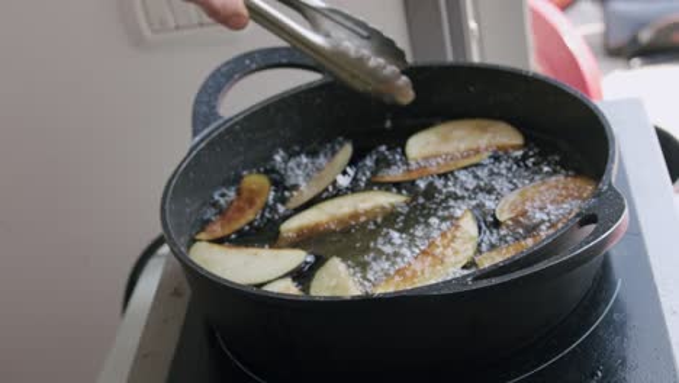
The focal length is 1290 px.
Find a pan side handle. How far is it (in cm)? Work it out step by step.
Location: (235, 76)
Opposite edges: (192, 116), (293, 48)
Size in pixels = sqrt((293 - 192)^2 + (116 - 48)^2) = 122 px
Physical size ≈ 8.1 cm
Distance = focal length * physical size / size in pixels = 1290 * 8.1 / 122 = 85.6 cm
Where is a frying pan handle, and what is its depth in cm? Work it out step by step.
Location: (586, 243)
Opposite edges: (463, 280), (626, 211)
Size in pixels = sqrt((626 - 463)^2 + (280 - 211)^2) = 177 px
Physical size ≈ 9.1 cm
Distance = focal length * physical size / size in pixels = 1290 * 9.1 / 177 = 66.3 cm
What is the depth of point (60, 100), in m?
1.015
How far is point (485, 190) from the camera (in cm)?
80.9
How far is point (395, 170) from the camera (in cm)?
85.4
